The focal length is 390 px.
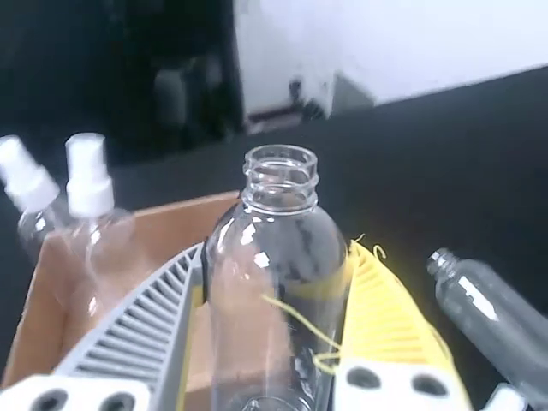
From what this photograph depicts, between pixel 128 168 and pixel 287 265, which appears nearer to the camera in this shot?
pixel 287 265

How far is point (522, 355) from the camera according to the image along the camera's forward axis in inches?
8.99

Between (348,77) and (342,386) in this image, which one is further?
(348,77)

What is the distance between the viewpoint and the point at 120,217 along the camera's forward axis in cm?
25.0

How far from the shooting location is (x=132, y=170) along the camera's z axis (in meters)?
0.529

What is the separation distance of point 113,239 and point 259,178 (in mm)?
174

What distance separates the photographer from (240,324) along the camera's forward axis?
11.0 cm

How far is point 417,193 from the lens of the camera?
43.4 centimetres

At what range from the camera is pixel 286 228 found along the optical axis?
0.105m

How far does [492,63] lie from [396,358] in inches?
30.68

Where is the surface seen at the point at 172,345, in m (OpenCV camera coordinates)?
(-0.020, 0.032, 0.087)

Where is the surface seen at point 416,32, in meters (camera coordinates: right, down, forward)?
(0.333, -0.365, 0.854)

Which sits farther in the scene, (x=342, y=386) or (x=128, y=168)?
(x=128, y=168)

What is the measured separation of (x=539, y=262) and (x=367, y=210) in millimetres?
158

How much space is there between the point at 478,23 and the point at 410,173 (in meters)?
0.427

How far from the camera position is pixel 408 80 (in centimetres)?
93.4

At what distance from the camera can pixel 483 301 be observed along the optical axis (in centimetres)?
26.0
